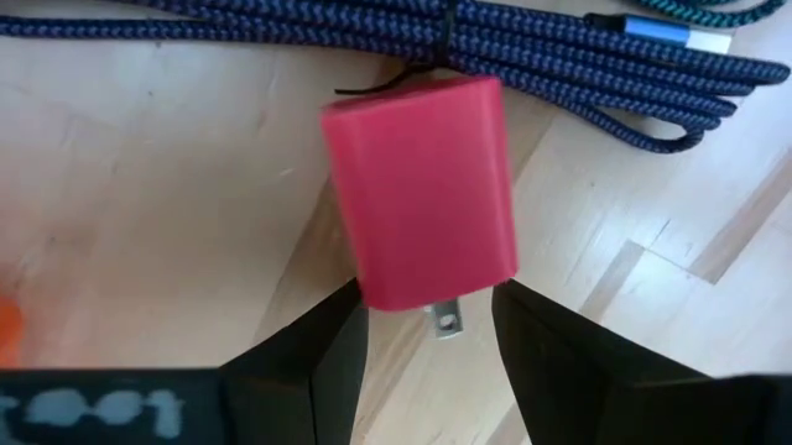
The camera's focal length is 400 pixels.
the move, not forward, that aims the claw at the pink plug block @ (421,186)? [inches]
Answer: 0.2 in left, 1.5 in up
